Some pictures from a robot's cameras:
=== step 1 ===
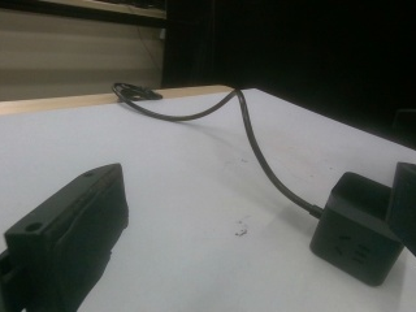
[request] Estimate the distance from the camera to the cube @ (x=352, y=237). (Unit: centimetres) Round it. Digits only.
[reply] 20
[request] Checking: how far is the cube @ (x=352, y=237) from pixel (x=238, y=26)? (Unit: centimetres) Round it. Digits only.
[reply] 126
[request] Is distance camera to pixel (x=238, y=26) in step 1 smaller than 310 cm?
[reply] Yes.
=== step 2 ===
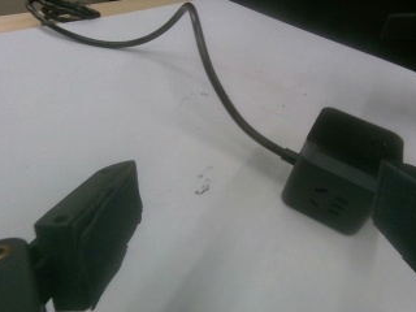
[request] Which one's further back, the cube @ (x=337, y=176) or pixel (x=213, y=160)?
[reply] pixel (x=213, y=160)
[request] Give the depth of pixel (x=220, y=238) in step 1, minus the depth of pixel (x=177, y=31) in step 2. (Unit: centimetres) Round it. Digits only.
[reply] -18
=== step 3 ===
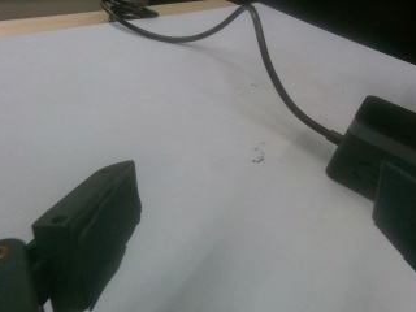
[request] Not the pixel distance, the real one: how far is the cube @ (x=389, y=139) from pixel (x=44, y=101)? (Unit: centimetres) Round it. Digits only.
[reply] 28
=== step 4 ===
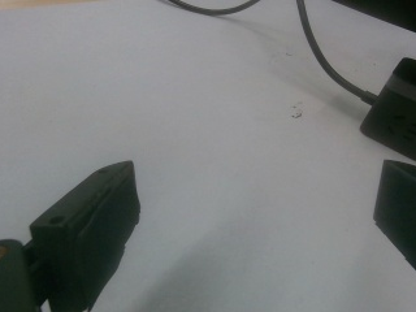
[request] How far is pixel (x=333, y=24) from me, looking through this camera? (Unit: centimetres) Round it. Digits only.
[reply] 46
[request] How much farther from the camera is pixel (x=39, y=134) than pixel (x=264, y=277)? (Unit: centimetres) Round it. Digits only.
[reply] 5
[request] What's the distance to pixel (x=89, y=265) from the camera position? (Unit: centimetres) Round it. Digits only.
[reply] 7
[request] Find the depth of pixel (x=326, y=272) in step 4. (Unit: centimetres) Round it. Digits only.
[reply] 15
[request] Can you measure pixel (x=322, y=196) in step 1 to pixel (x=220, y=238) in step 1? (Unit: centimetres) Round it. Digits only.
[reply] 14
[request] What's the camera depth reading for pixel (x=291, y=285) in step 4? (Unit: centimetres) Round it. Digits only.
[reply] 14
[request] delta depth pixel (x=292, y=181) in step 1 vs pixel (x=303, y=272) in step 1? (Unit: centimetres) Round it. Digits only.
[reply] 12
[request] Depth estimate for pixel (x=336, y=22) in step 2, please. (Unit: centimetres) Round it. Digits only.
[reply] 64
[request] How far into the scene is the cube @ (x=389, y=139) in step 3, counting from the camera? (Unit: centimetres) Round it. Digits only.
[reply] 19
